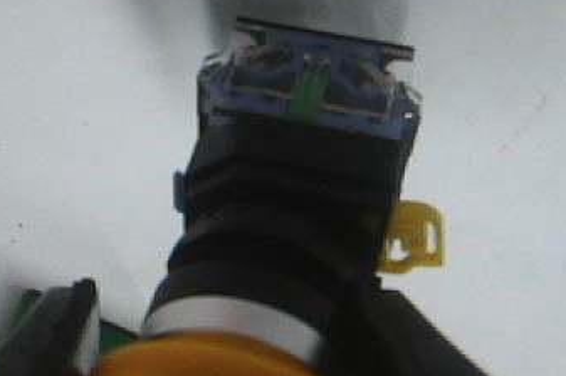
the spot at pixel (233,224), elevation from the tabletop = 0.063 meters.
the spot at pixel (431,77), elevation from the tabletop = 0.000 meters.
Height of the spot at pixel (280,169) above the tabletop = 0.052 meters.
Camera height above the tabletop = 0.136 meters.
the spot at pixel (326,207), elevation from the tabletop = 0.054 meters.
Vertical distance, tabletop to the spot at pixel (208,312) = 0.077 meters.
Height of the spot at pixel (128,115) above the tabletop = 0.000 meters.
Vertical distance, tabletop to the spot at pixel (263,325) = 0.078 meters.
